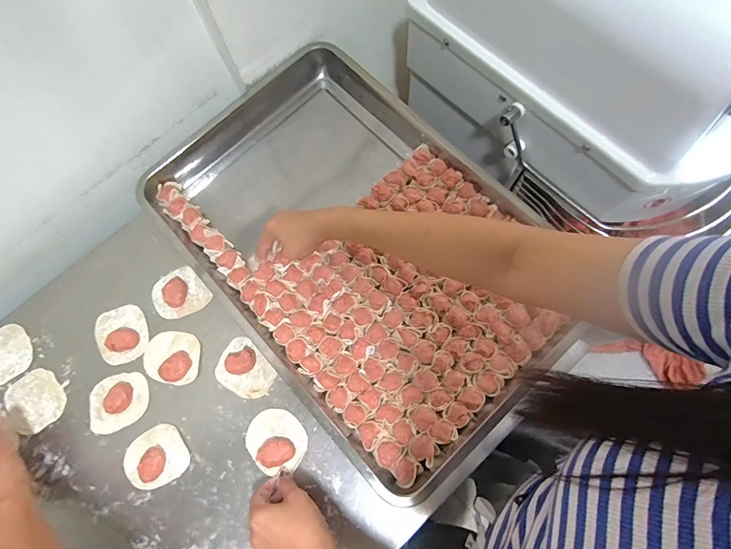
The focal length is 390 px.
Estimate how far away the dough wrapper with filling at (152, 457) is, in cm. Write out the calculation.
Edges: (125, 474), (185, 442)
Actual span ≈ 8.9 cm
Span in pixels = √((185 − 125)² + (474 − 442)²) = 68 px
Depth = focal length × actual span ÷ span in pixels = 390 × 8.9 ÷ 68 = 51.0 cm
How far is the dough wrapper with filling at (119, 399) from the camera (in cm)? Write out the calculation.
Edges: (118, 373), (118, 431)
Actual span ≈ 7.9 cm
Span in pixels = 431 − 373 = 58 px
Depth = focal length × actual span ÷ span in pixels = 390 × 7.9 ÷ 58 = 53.1 cm
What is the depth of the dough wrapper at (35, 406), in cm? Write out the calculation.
Edges: (9, 421), (63, 385)
Actual span ≈ 9.0 cm
Span in pixels = √((63 − 9)² + (421 − 385)²) = 65 px
Depth = focal length × actual span ÷ span in pixels = 390 × 9.0 ÷ 65 = 54.0 cm
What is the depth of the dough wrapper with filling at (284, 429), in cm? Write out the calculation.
Edges: (272, 408), (272, 476)
Actual span ≈ 8.9 cm
Span in pixels = 476 − 408 = 68 px
Depth = focal length × actual span ÷ span in pixels = 390 × 8.9 ÷ 68 = 51.0 cm
